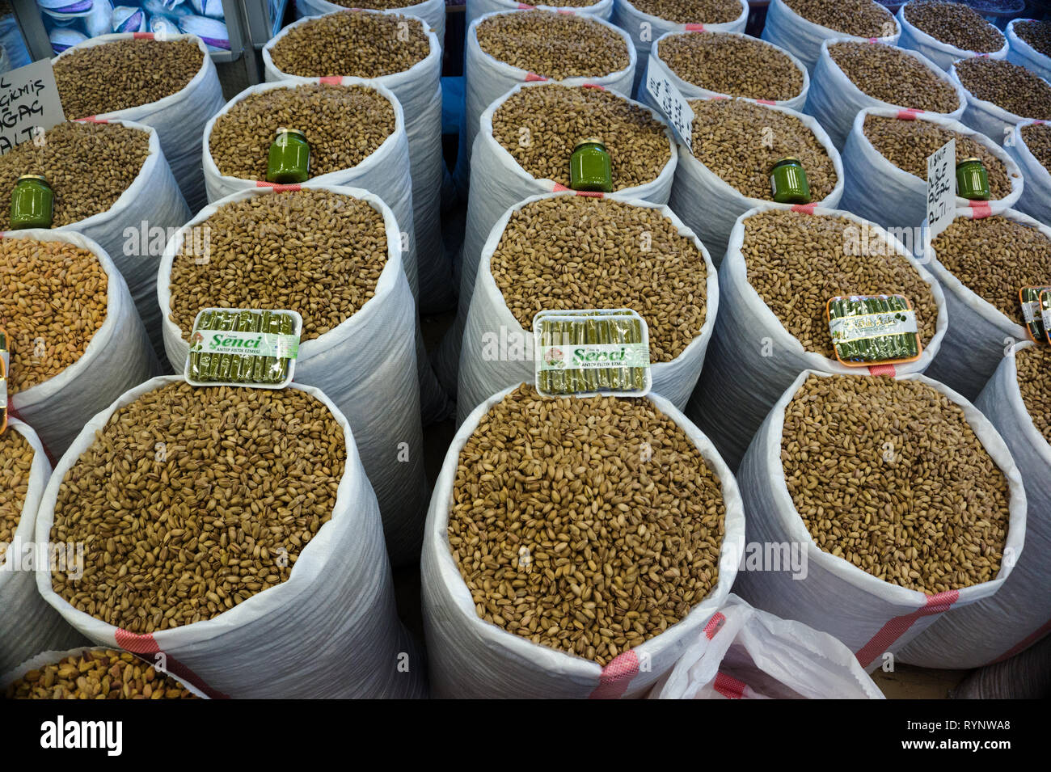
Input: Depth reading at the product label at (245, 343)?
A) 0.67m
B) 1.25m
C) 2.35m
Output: B
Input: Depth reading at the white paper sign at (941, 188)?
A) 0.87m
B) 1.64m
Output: B
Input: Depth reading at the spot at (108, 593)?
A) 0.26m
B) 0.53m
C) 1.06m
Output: C
